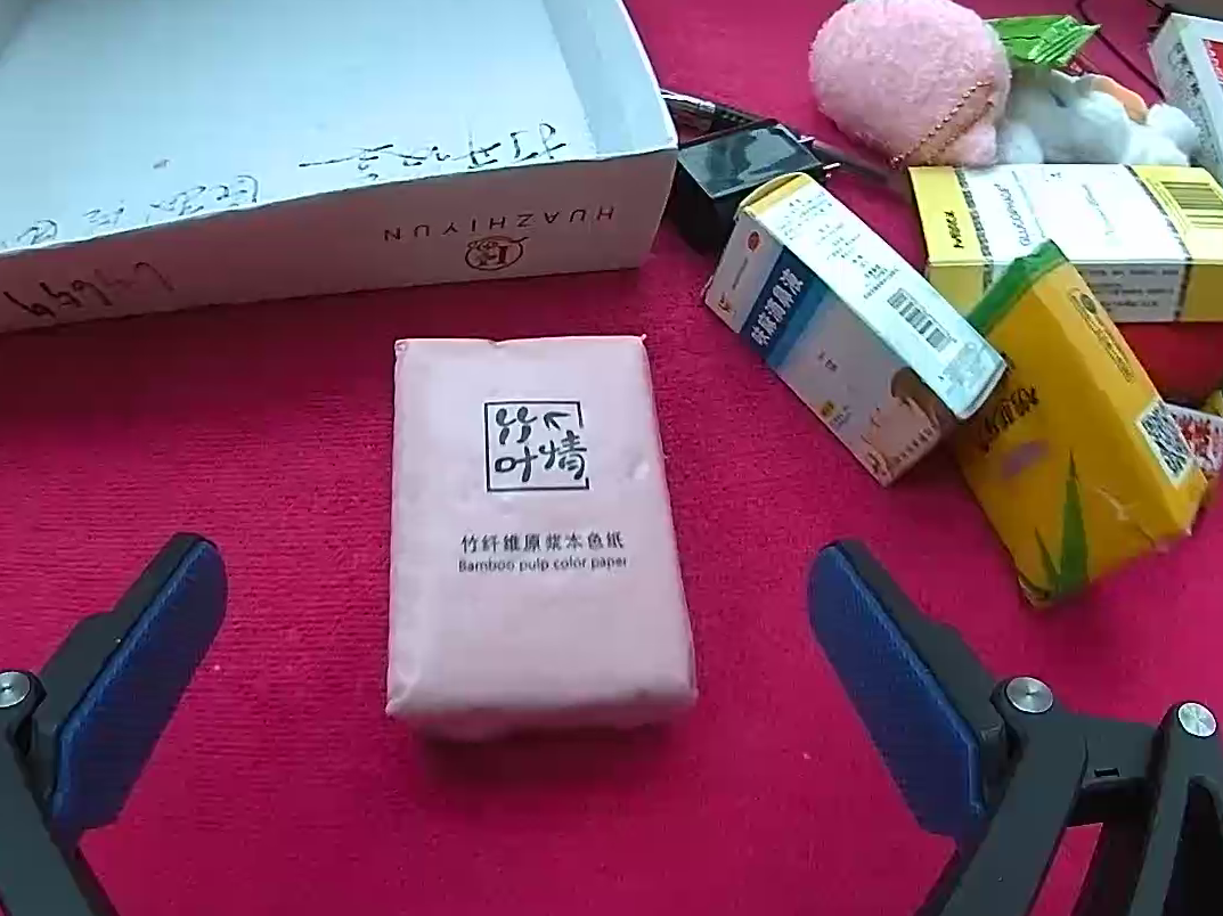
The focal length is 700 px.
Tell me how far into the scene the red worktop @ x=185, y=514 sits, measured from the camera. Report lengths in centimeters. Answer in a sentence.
The range from the camera to the red worktop @ x=185, y=514 is 13.9 cm.

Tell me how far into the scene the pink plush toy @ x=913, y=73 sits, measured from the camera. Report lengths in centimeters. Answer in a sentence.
The range from the camera to the pink plush toy @ x=913, y=73 is 18.2 cm.

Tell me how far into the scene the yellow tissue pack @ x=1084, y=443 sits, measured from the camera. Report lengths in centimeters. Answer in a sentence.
The range from the camera to the yellow tissue pack @ x=1084, y=443 is 11.4 cm.

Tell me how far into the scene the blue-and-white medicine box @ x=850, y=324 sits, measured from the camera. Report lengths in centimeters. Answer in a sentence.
The range from the camera to the blue-and-white medicine box @ x=850, y=324 is 13.7 cm.

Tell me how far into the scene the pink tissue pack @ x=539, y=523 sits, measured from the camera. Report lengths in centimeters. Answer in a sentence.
The range from the camera to the pink tissue pack @ x=539, y=523 is 11.4 cm.

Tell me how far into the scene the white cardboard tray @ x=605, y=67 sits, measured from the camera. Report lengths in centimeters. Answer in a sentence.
The range from the camera to the white cardboard tray @ x=605, y=67 is 19.5 cm.

